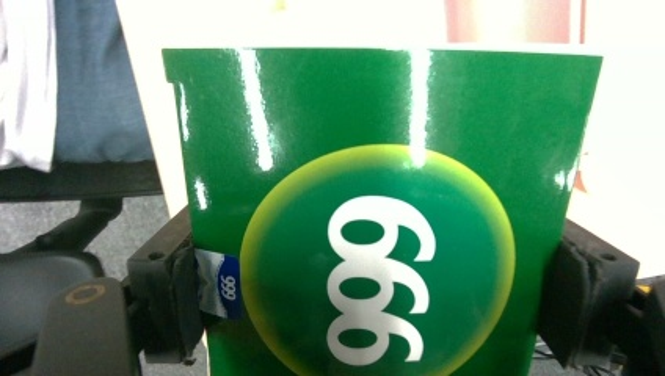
Input: Please report the distance between the lens and pixel (x=71, y=19).
Output: 302 mm
Input: Check whether the distance from the camera to pixel (x=270, y=149) is below 40 mm.
Output: no
Input: What's the distance between pixel (x=179, y=60) and pixel (x=270, y=149)?
Output: 23 mm
Input: Give the depth of pixel (x=209, y=133) relative to the camera.
Output: 64 mm
Input: How much distance lies between pixel (x=662, y=144) and pixel (x=71, y=19), point to point?
Output: 580 mm
Input: Tell me the distance between pixel (x=209, y=133) and pixel (x=168, y=148).
Output: 265 mm
Input: Is pixel (x=179, y=60) or pixel (x=662, y=144) the nearer one?
Output: pixel (x=179, y=60)
Input: what depth is pixel (x=614, y=39) at
Output: 319 mm
